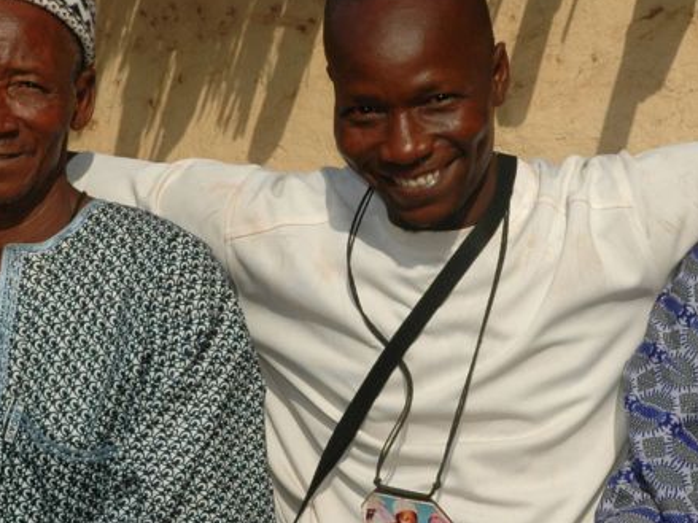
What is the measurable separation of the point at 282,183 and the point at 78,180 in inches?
17.6

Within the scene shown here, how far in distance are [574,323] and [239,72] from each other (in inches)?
91.7

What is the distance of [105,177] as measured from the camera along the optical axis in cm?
401

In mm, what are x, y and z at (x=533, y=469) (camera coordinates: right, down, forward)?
(354, 400, 3620)

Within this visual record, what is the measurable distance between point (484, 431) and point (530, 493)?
0.15m

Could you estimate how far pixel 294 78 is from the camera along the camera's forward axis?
5.64 m

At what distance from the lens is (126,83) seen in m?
5.88

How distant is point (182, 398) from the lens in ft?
11.5

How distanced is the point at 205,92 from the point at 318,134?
388 mm

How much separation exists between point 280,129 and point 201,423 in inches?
91.1

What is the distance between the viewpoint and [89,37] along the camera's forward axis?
371 centimetres

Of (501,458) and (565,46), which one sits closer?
(501,458)

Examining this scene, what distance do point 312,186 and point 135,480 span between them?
738 millimetres

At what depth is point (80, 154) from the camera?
13.5ft

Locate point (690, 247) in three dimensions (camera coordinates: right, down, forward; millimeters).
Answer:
(658, -27, 3607)

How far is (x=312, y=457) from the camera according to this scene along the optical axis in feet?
12.4

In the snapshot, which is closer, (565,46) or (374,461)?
(374,461)

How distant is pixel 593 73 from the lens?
5.29 metres

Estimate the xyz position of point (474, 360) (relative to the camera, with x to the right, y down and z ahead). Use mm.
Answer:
(240, 189, 3609)

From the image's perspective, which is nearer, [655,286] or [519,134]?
[655,286]

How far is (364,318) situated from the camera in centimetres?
367
